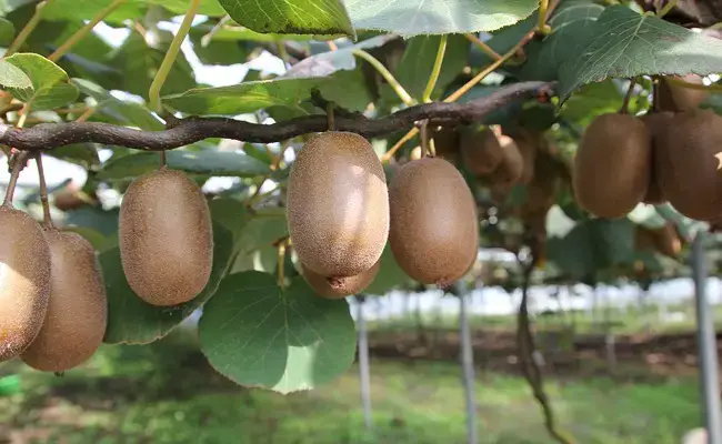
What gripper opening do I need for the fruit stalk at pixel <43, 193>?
about 0.3 centimetres
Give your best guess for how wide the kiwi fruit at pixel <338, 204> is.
about 4.6 centimetres
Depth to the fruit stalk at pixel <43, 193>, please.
about 51.7 centimetres
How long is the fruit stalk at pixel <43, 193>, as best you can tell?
about 3.8 centimetres
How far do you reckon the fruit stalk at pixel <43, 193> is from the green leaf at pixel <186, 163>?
about 12.0 centimetres
